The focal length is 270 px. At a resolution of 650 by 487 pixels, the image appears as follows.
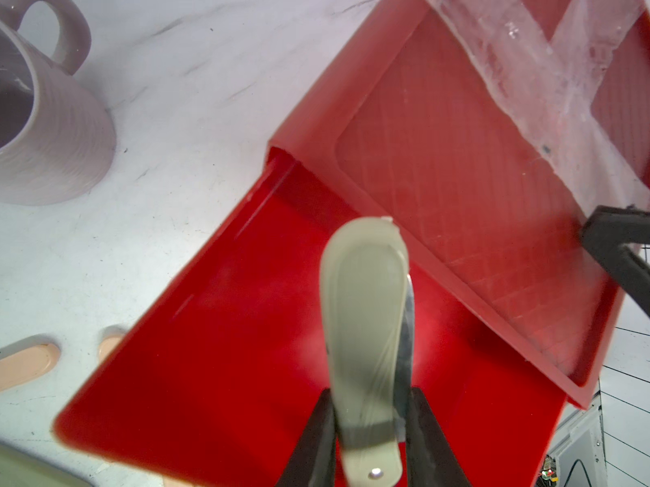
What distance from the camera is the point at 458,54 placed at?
0.304 ft

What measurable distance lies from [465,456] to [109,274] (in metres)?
0.300

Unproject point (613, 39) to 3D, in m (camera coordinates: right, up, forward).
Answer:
(0.152, 0.101, 0.124)

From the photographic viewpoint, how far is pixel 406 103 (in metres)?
0.087

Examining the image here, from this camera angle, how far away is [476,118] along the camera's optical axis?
96 mm

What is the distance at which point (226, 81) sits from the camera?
279 mm

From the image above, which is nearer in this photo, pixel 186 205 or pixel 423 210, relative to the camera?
pixel 423 210

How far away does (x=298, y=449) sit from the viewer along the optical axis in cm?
6.9

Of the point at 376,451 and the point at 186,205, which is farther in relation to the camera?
the point at 186,205

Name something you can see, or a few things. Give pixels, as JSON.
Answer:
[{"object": "olive-grey fruit knife", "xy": [365, 303]}, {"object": "pale mauve mug", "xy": [22, 117]}]

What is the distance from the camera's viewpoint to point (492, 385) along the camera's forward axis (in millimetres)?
164

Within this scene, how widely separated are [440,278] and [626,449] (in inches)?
28.45

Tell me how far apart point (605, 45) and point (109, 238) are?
361 mm

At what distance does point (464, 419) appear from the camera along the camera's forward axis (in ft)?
0.551

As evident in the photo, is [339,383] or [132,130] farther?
[132,130]

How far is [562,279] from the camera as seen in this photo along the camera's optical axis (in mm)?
115

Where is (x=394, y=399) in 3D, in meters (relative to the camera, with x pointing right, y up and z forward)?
(0.021, -0.043, 0.079)

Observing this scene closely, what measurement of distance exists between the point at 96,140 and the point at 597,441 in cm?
85.3
